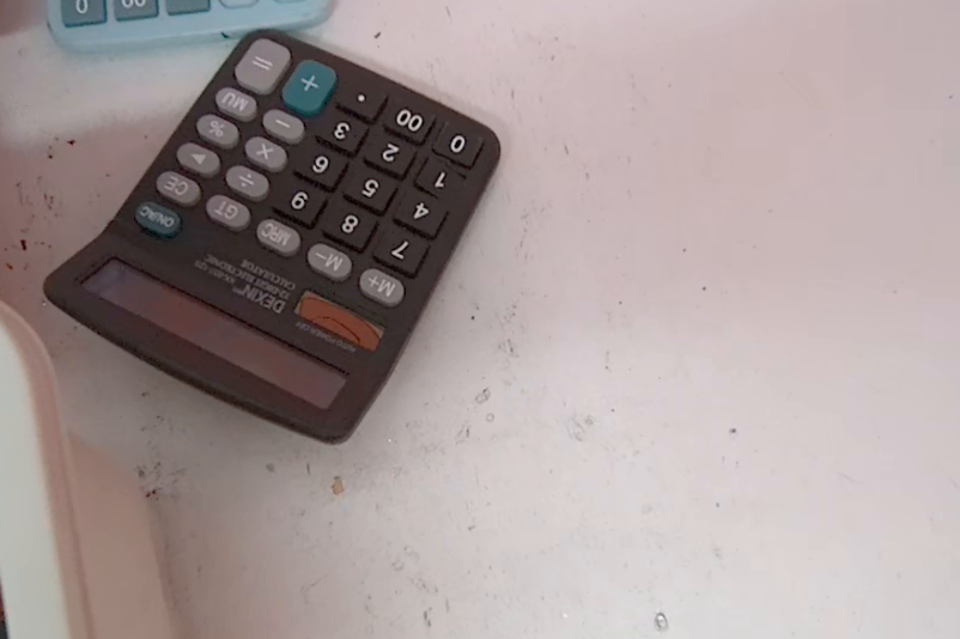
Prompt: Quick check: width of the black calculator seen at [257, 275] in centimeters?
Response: approximately 11.8 cm

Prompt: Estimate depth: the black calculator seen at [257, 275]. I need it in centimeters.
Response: approximately 29.6 cm

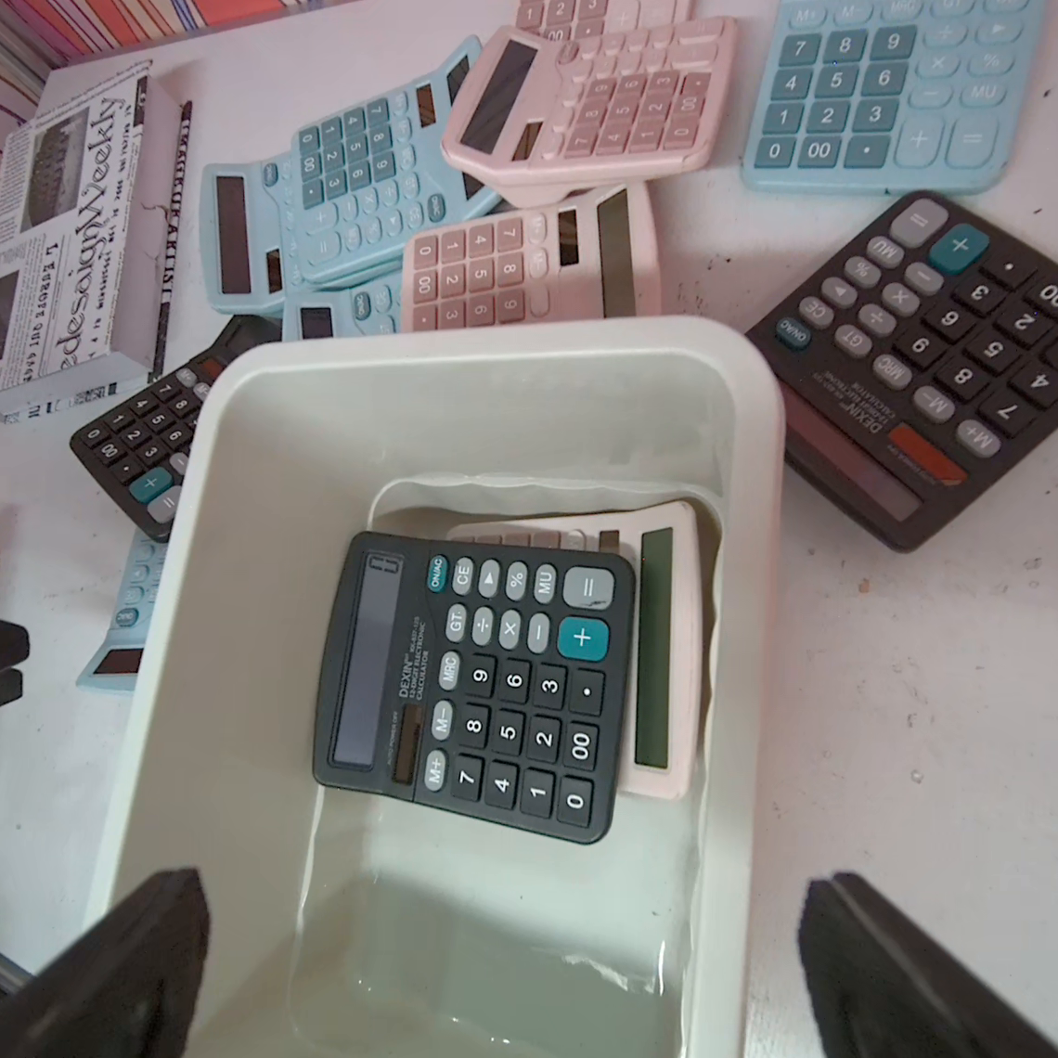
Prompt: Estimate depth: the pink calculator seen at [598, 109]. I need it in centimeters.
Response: approximately 33.8 cm

